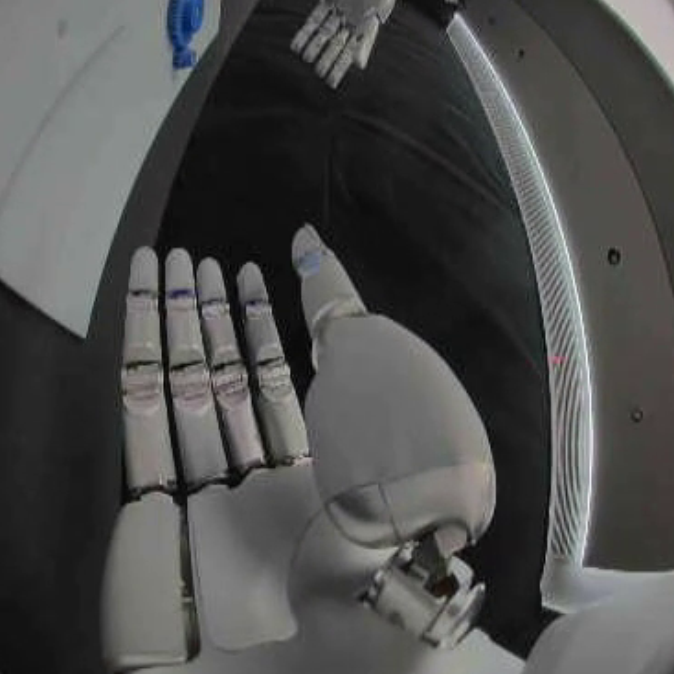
Operator: Depth-wise, which is further back, the surface at [412, 90] or the surface at [524, 197]?
Robot: the surface at [524, 197]
Operator: Which one is less deep in the scene, the surface at [515, 397] or the surface at [474, 147]?
Robot: the surface at [515, 397]
Operator: Distance from the surface at [392, 210] to the surface at [515, 397]?
Robot: 78.4 cm
Operator: distance the surface at [406, 78] and the surface at [474, 147]
Robot: 54.8 cm
Operator: Of the surface at [392, 210] and the surface at [445, 169], which lies nearer to the camera?
Robot: the surface at [392, 210]
Operator: Tell me the distance from the viewpoint to the surface at [406, 78].
Robot: 116.6 cm
Operator: what's the real distance the surface at [412, 90] to the surface at [524, 197]
Robot: 94.8 cm
